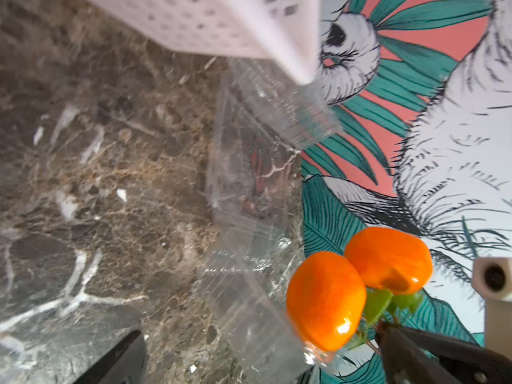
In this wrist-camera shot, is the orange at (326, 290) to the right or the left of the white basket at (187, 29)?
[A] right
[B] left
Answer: A
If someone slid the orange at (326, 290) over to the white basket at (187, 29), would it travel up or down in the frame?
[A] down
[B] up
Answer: B
